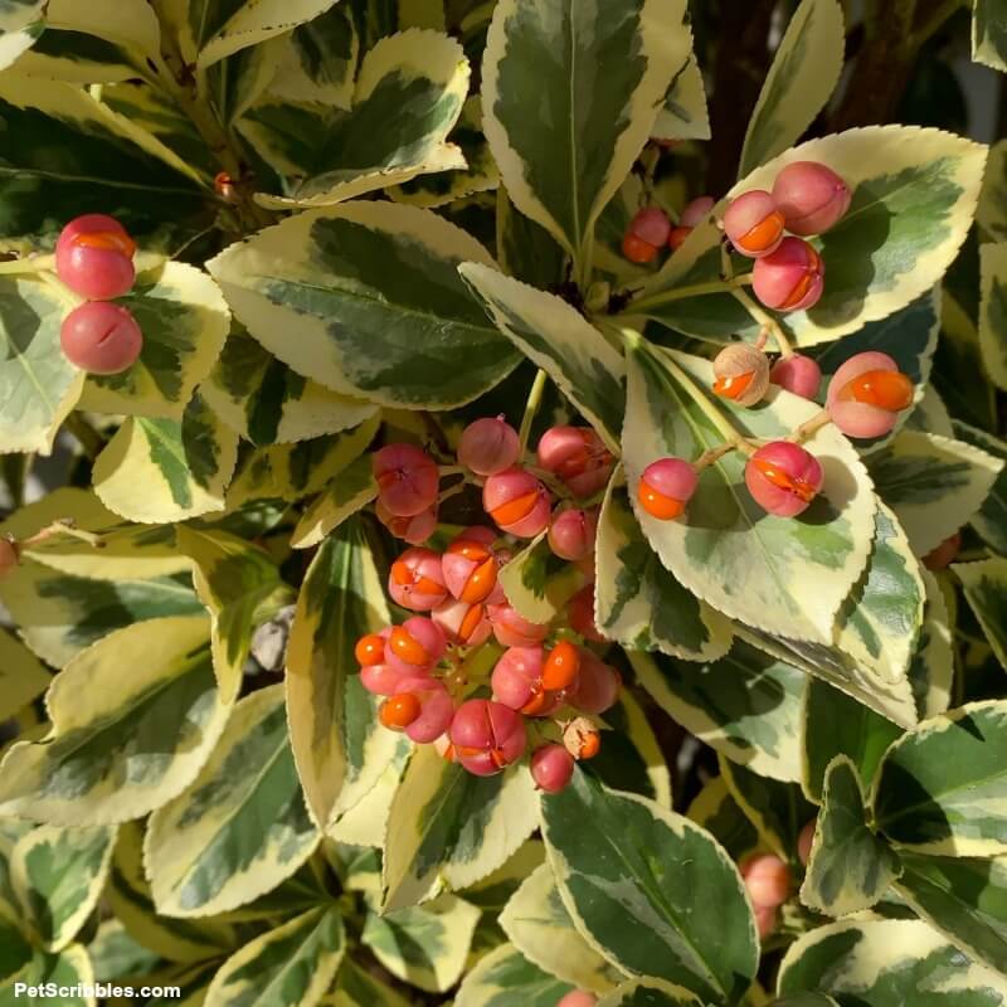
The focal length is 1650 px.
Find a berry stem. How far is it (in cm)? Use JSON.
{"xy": [531, 408], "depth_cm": 17.8}
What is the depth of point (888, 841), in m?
0.20
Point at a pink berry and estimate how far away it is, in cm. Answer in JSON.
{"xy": [96, 257], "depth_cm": 15.4}
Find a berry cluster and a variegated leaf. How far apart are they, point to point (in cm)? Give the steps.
Berry cluster: at (483, 613), depth ≈ 18.1 cm
Variegated leaf: at (854, 249), depth ≈ 17.6 cm
Offset across the image ≈ 5.5 cm
Depth offset = 18.1 - 17.6 = 0.5 cm
Total distance = sqrt(offset across the image^2 + depth offset^2) = sqrt(5.5^2 + 0.5^2) = 5.5 cm
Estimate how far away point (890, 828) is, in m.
0.20
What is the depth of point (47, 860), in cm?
22.9
